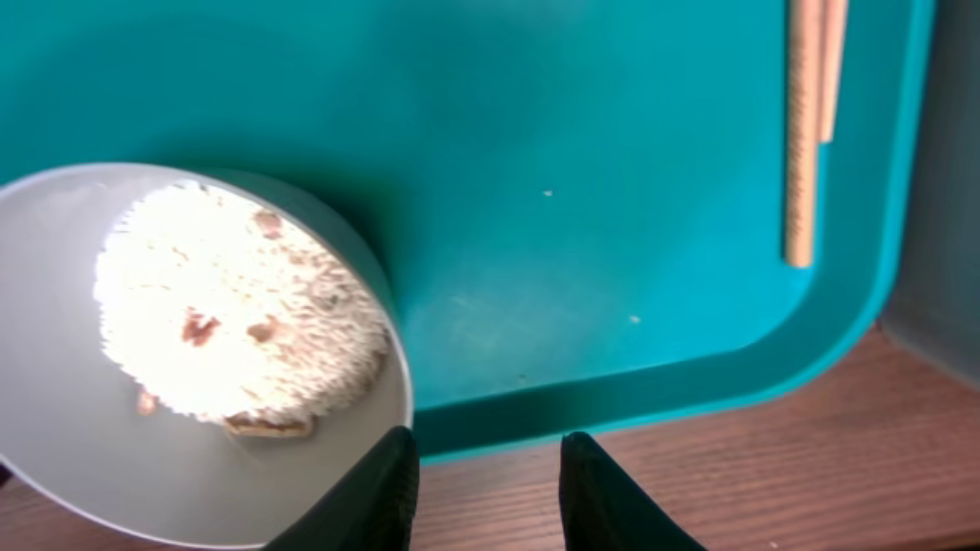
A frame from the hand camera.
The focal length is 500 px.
**How far should you strafe to line up with the bowl at (63, 458)?**
About 12.7 centimeters left.

**How far is the rice scraps at (230, 312) in front of your fingers, counting only the direction they point?**
Roughly 6.0 centimeters ahead of the tips.

**How far forward, along the gripper's axis, is the teal tray at (614, 182) from the tips of the jaws?**
About 8.3 centimeters along the axis.

